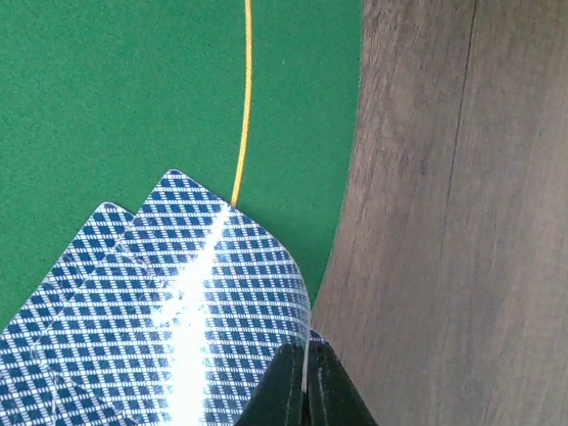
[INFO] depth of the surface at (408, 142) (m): 0.143
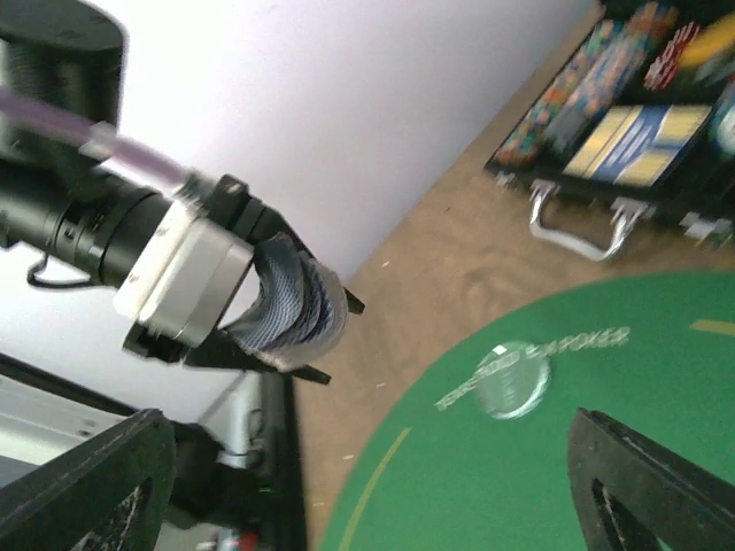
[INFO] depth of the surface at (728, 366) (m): 0.242
